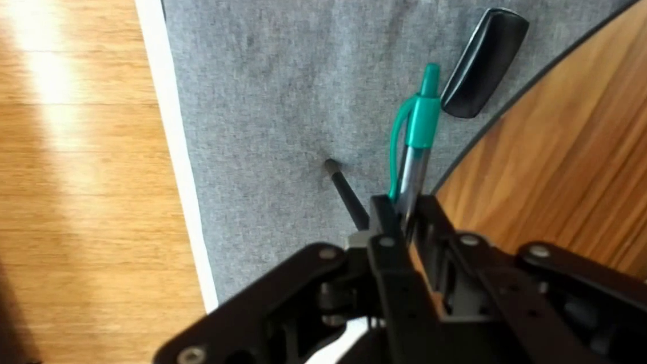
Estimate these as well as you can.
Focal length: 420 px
### dist the table at (577,137) to the grey bed at (268,114)? Report lengths in cm. Leave out the unit.
52.2

### Tell me the distance from the camera to the grey bed at (268,114). Report lengths in cm. Leave out the unit.
65.3

### Answer this for the image: the green pen at (423,122) closer to the camera than the table at (577,137)? (yes/no)
yes

